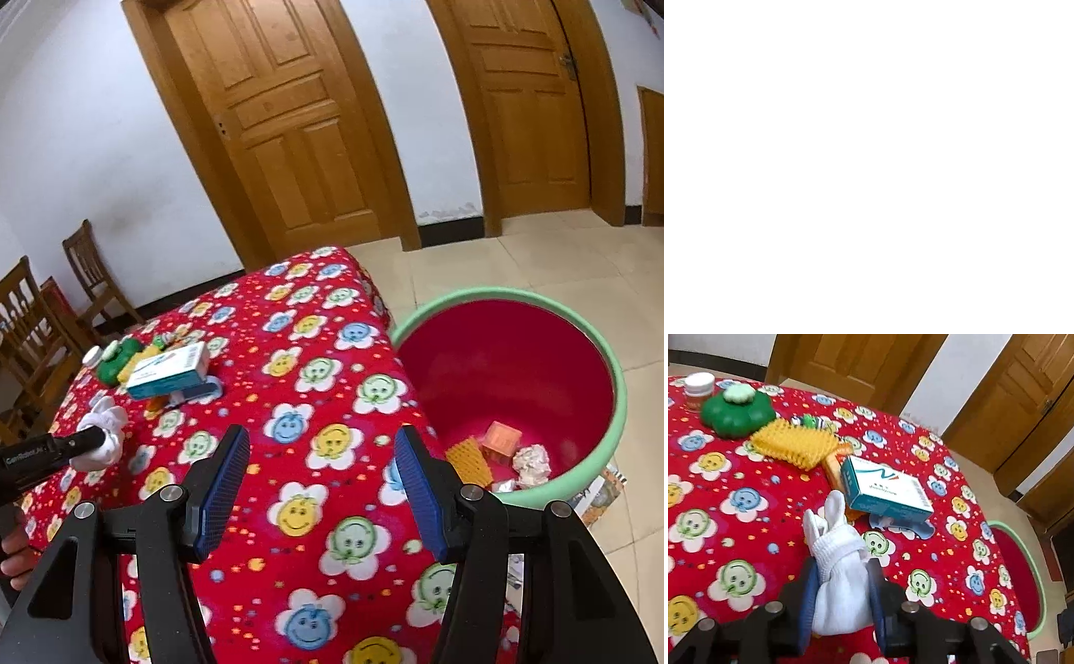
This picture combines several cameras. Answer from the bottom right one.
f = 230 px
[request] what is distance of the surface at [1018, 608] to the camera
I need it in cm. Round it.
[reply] 24cm.
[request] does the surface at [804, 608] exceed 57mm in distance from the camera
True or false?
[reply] True.
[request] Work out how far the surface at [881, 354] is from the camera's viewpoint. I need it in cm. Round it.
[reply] 138cm.
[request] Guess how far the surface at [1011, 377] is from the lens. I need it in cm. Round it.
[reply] 137cm.
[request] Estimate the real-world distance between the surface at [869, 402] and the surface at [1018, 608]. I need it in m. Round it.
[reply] 1.68m.
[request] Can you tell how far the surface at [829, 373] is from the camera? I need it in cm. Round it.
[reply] 150cm.
